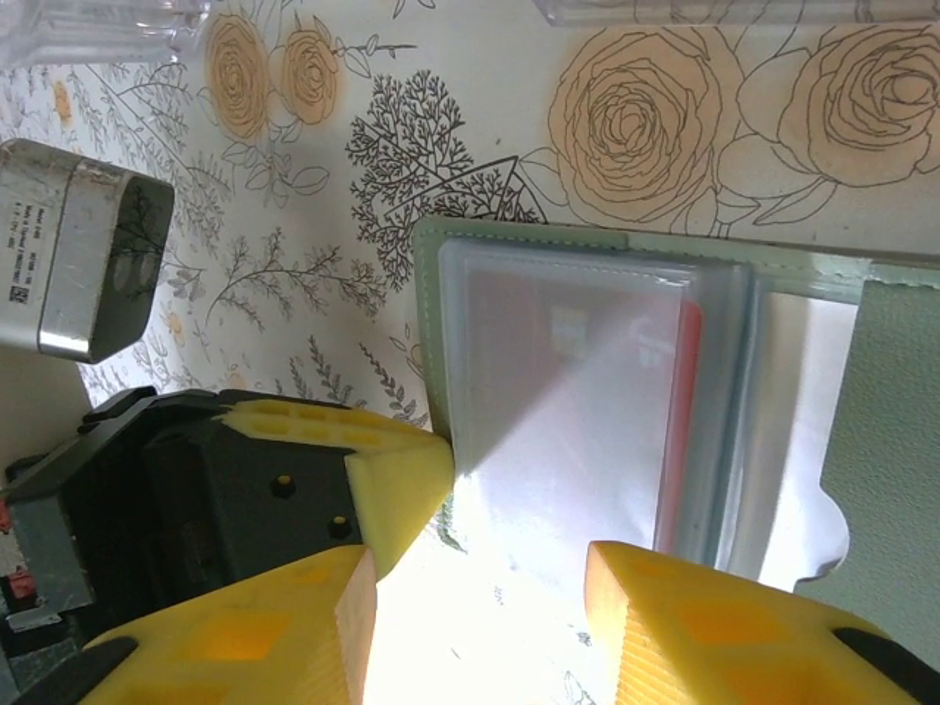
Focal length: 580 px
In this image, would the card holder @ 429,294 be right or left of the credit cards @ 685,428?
left
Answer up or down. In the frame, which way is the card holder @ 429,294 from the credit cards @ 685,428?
up
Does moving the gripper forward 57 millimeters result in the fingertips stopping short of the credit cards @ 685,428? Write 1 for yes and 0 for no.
0
